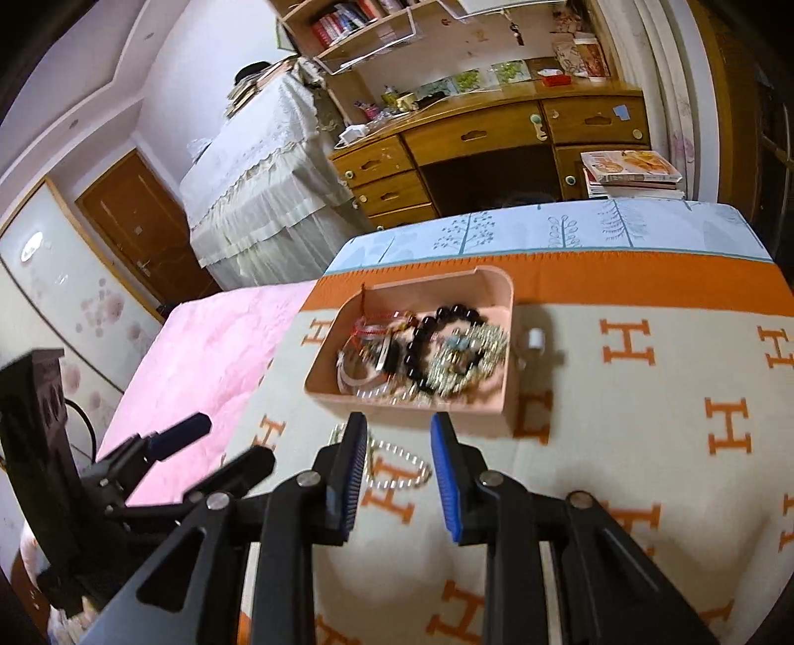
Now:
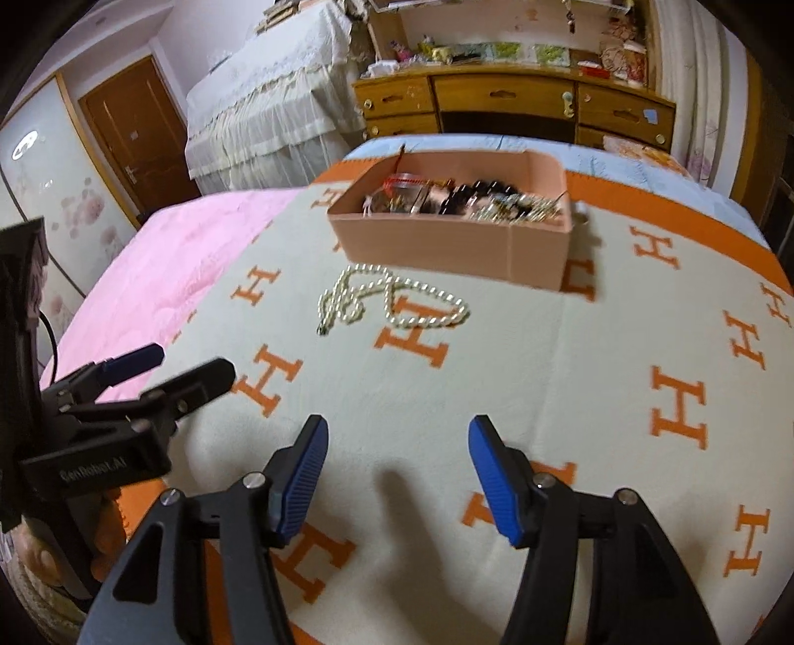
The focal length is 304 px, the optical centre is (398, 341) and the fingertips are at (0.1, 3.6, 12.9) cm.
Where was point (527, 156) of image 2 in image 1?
[481, 274]
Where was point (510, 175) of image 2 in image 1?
[470, 294]
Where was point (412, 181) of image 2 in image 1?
[375, 333]
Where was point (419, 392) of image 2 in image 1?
[395, 544]
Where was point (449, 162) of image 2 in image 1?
[410, 292]
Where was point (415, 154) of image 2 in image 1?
[375, 290]
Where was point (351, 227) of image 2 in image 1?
[327, 403]
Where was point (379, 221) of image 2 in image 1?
[346, 403]
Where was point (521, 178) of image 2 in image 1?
[480, 294]
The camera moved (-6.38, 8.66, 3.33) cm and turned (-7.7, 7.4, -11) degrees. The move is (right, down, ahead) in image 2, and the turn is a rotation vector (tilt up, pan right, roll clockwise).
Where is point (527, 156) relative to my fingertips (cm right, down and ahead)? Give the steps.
Same point in image 1: (481, 274)
Lens distortion: too large to triangulate
Depth ~ 21.7 cm
Right of the camera ~ 11.6 cm
Down from the camera ~ -16.6 cm
From the fingertips = (right, down, depth) - fingertips = (11.6, -16.6, 21.7) - (0.1, 3.6, 12.9) = (11.5, -20.2, 8.8) cm
Between the fingers? no
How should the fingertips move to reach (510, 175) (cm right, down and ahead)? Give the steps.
Same point in image 1: (470, 294)
Lens distortion: too large to triangulate
Depth ~ 23.9 cm
Right of the camera ~ 10.5 cm
Down from the camera ~ -15.6 cm
From the fingertips = (right, down, depth) - fingertips = (10.5, -15.6, 23.9) - (0.1, 3.6, 12.9) = (10.4, -19.2, 11.0) cm
Between the fingers? no
